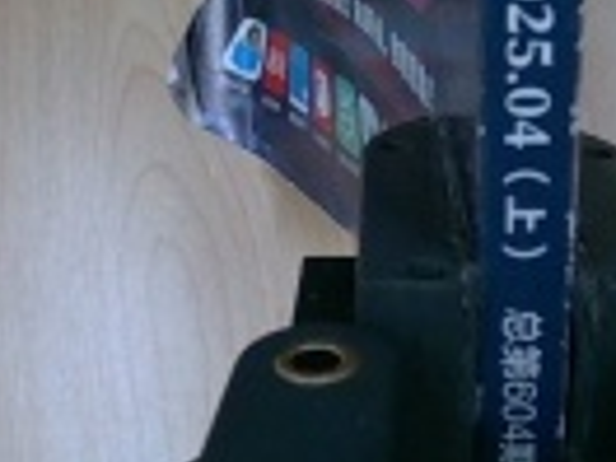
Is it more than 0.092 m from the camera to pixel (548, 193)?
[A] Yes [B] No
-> [B] No
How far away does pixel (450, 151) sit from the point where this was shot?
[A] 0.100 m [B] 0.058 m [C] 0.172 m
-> [A] 0.100 m
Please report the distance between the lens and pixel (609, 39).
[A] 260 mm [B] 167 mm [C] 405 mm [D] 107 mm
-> [A] 260 mm
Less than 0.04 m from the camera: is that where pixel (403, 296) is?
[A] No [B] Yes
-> [A] No
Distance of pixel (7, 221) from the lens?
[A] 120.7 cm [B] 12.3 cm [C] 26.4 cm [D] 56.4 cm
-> [C] 26.4 cm
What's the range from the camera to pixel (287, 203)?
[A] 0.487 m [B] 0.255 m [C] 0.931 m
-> [B] 0.255 m
